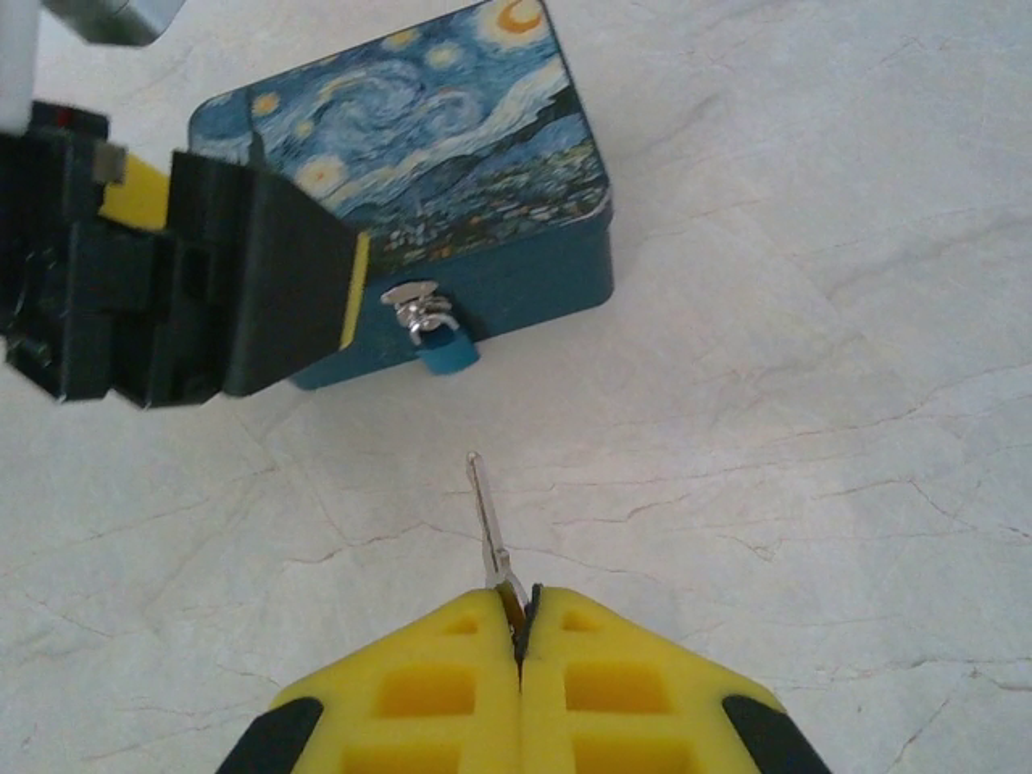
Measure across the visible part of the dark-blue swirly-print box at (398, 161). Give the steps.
Actual size ≈ 13.5 cm
Endpoints: (358, 48), (456, 324)
Size in the image = √((456 - 358)² + (324 - 48)²) = 293 px
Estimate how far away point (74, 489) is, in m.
0.33
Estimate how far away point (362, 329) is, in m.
0.28
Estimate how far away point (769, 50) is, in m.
0.34
